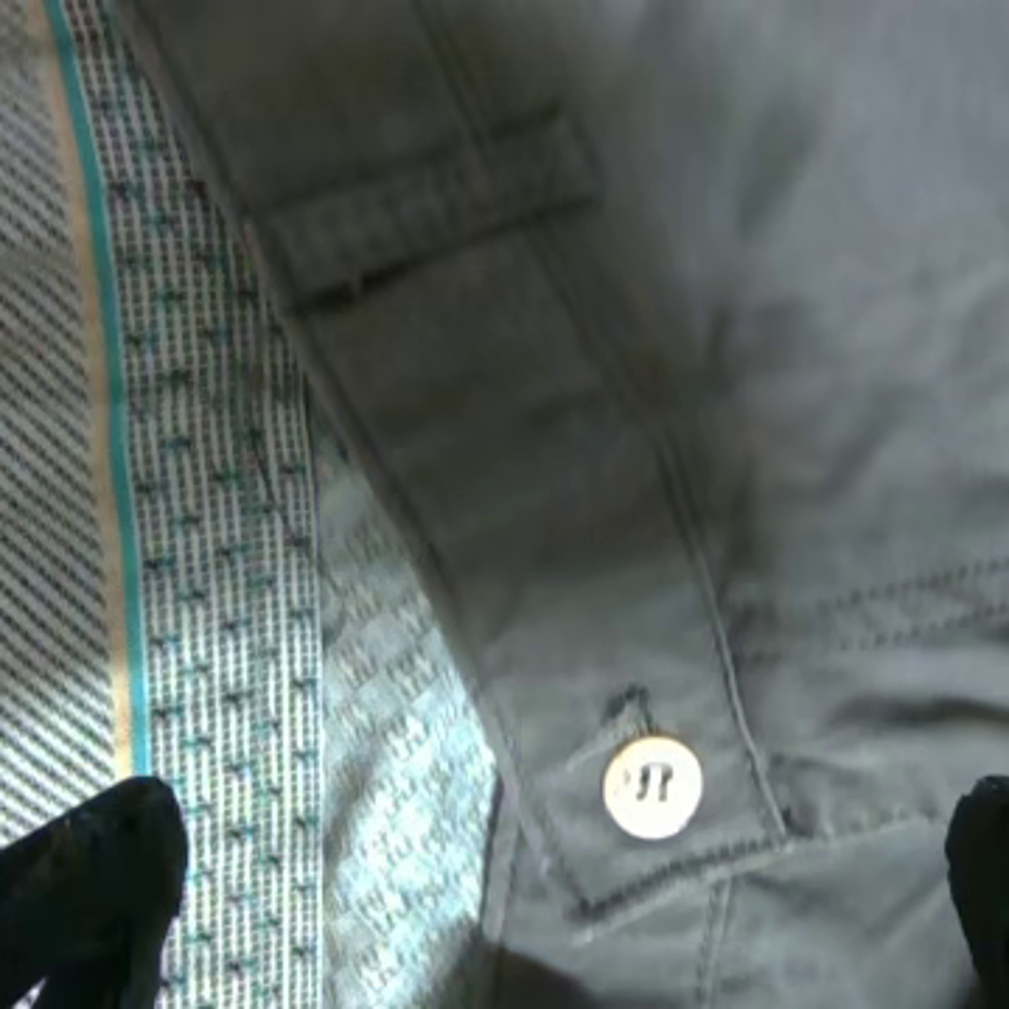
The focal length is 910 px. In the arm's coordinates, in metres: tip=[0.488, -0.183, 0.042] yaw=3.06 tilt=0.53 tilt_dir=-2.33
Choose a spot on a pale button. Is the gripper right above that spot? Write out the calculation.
Pale button: pixel (648, 791)
Spot straight below the gripper: (458, 707)
Error right in the picture ≈ 0.031 m
Error up in the picture ≈ -0.016 m
Picture right, in the arm's axes = (cos(yaw), sin(yaw)) = (cos(3.06), sin(3.06)) = (-0.997, 0.082)
Picture up, in the arm's axes = (-sin(yaw), cos(yaw)) = (-0.082, -0.997)
Move = error right · picture right + error up · picture up = 0.031 · (-0.997, 0.082) + (-0.016) · (-0.082, -0.997) = (-0.030, 0.018) m
Goal = tip + move = (0.488, -0.183) + (-0.030, 0.018) = (0.458, -0.165) m
Length of the move = √((-0.030)² + 0.018²) = 0.035 m
Lined up (within 0.02 m)? 0.035 ≥ 0.02, so no
